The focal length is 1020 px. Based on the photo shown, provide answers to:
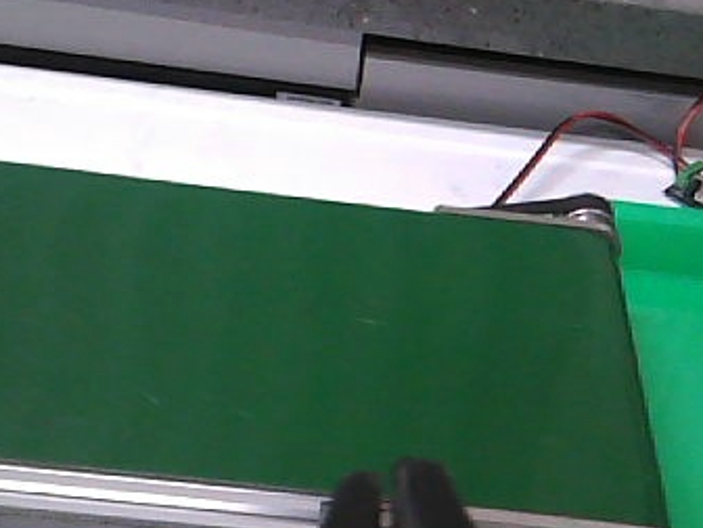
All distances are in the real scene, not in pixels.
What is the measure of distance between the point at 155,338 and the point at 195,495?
6.4 centimetres

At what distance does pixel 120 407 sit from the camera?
0.335 meters

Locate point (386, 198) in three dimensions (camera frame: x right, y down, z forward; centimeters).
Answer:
(1.8, -3.4, 53.5)

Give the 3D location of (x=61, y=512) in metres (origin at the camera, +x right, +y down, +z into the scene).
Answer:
(-0.090, 0.077, 0.325)

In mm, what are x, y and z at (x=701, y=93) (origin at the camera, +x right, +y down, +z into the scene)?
(194, -95, 562)

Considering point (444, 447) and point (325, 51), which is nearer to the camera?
point (444, 447)

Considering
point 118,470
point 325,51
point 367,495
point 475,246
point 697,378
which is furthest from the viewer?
point 325,51

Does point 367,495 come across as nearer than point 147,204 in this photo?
Yes

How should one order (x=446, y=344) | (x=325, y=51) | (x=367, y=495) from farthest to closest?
1. (x=325, y=51)
2. (x=446, y=344)
3. (x=367, y=495)

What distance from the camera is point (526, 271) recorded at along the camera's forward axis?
0.397m

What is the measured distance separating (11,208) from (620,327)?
23.6 centimetres

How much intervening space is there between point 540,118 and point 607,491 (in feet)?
1.012

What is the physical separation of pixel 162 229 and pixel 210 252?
0.022m

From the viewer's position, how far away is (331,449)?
32.8cm

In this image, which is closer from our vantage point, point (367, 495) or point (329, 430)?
point (367, 495)

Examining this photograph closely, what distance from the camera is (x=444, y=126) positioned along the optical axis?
1.912 feet

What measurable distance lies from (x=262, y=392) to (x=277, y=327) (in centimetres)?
3.0

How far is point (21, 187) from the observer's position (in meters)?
0.411

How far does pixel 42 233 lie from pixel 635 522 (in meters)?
0.237

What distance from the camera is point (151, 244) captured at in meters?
0.394

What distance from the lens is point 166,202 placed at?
413 mm

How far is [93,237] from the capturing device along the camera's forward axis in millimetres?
394

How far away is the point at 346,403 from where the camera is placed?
1.125 feet
